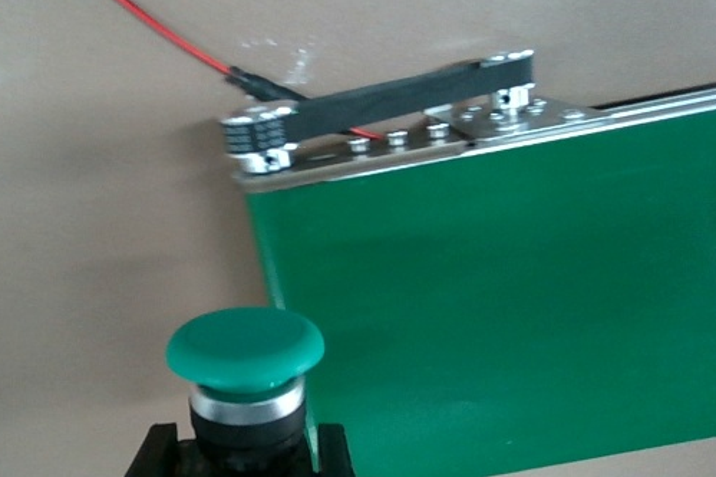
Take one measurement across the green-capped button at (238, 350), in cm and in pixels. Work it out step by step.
True span ≈ 3.7 cm
Edge pixels: (167, 350), (323, 350)
Span in the image = 323 - 167 = 156 px
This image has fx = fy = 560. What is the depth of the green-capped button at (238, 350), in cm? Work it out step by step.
Distance from the camera = focal length × true span / span in the image = 560 × 3.7 / 156 = 13.3 cm
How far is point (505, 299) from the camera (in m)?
0.216
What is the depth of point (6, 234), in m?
0.271
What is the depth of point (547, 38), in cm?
24.5
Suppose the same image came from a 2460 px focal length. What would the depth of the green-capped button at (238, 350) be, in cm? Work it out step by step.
Distance from the camera = focal length × true span / span in the image = 2460 × 3.7 / 156 = 58.3 cm
